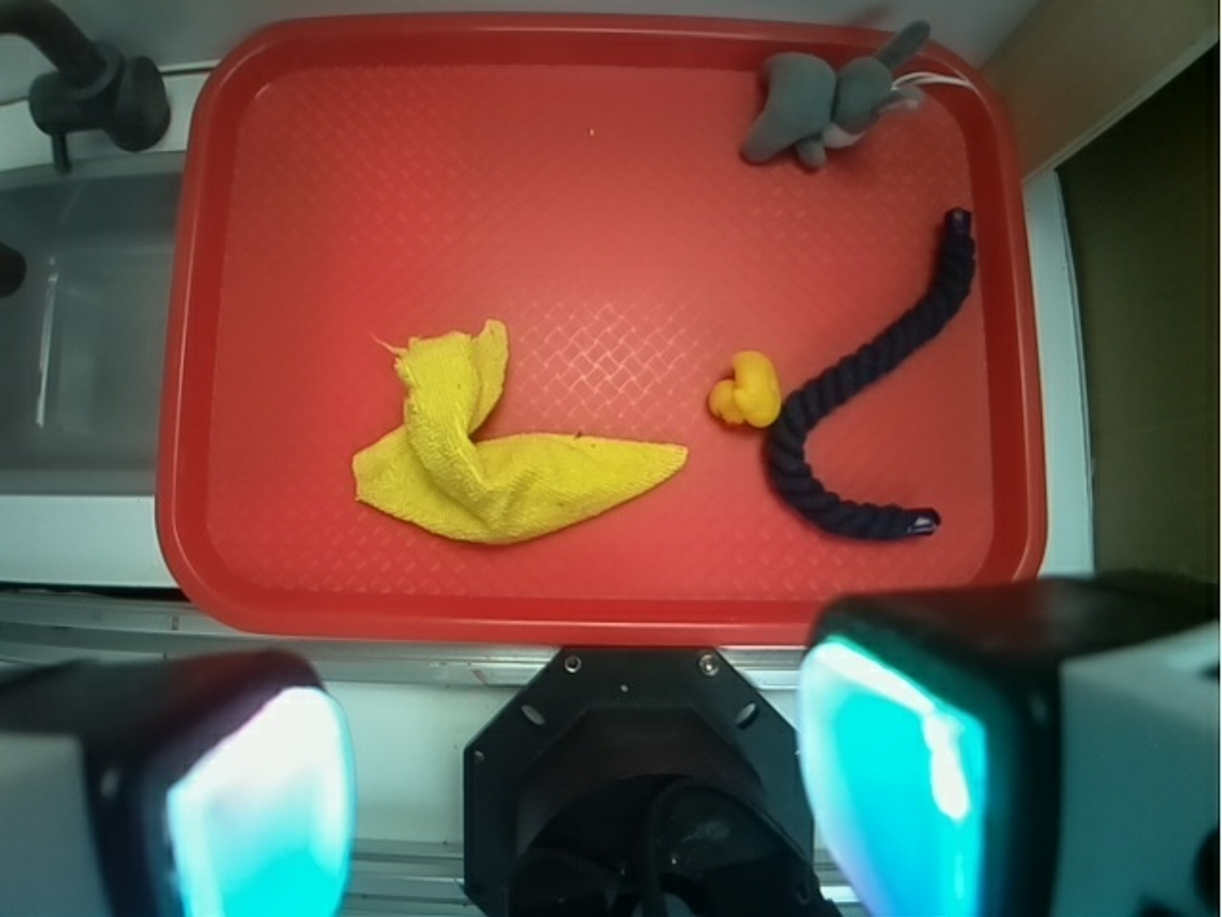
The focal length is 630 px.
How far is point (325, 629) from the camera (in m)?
0.267
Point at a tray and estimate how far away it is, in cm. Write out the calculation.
Location: (611, 230)
Edges: (168, 330), (1033, 330)
Size in pixels = 1033 - 168 = 865 px
Actual size ≈ 40.0 cm
Depth = focal length · actual size / size in pixels = 630 · 40.0 / 865 = 29.1 cm
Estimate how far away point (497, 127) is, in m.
0.302
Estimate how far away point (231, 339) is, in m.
0.292
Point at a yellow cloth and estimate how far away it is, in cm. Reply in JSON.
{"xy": [487, 459], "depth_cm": 25.8}
